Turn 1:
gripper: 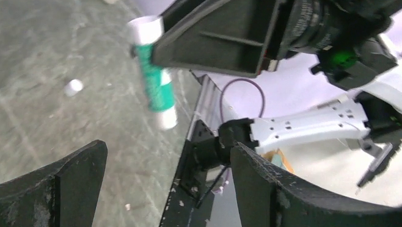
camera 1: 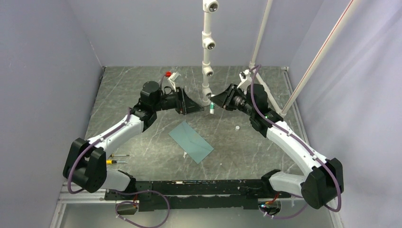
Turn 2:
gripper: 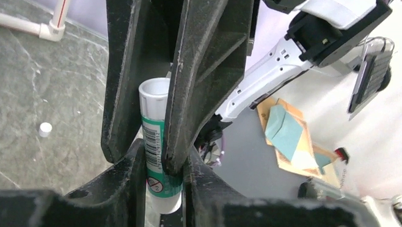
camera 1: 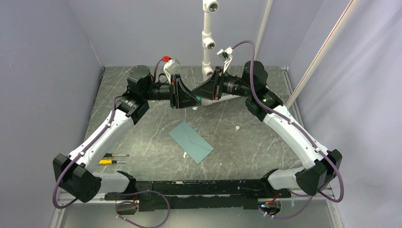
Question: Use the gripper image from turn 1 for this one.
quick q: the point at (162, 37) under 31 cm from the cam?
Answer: yes

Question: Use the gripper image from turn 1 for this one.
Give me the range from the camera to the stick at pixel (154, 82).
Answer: 16.5 cm

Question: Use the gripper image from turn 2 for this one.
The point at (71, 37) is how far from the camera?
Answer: 63.3 cm

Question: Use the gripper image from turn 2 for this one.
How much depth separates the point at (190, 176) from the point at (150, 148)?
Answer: 2.5 cm

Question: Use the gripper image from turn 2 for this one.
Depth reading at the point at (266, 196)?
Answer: 72.8 cm

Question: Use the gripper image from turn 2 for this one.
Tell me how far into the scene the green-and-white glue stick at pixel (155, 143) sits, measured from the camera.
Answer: 11.5 cm

